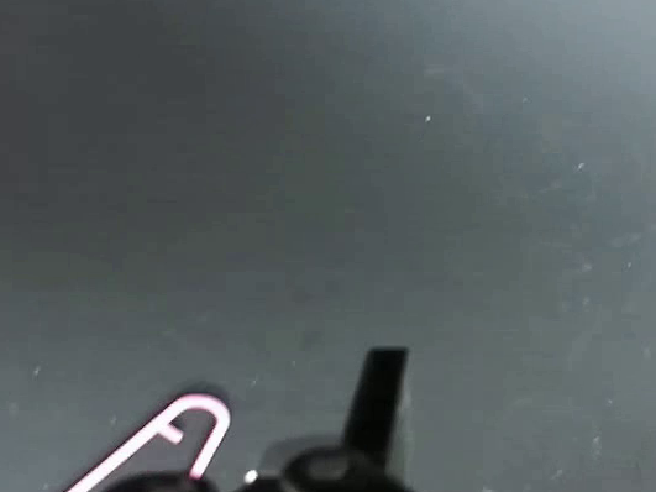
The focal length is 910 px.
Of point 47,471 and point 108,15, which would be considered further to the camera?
point 47,471

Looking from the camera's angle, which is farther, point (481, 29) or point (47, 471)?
point (47, 471)

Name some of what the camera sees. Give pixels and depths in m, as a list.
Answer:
- matte black tabletop (556,208): 0.551 m

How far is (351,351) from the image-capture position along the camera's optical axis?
0.593 meters

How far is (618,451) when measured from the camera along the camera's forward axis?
2.115 feet

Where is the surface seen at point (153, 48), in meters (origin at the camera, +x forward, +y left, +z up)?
(0.502, 0.088, 0.102)

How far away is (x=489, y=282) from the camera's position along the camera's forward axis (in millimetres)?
573

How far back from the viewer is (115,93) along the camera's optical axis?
511 mm

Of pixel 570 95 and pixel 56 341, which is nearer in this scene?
pixel 570 95

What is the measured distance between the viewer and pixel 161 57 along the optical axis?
50.3 centimetres

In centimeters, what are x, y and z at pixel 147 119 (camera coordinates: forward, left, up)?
(51.8, 9.5, 6.8)

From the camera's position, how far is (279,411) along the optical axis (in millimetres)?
612

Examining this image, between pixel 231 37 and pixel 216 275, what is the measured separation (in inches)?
5.65

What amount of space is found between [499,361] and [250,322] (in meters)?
0.167

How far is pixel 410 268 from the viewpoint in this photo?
0.566 metres

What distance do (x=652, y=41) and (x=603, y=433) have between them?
28.8cm

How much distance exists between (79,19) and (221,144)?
0.305 ft

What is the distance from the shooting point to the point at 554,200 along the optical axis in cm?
54.8
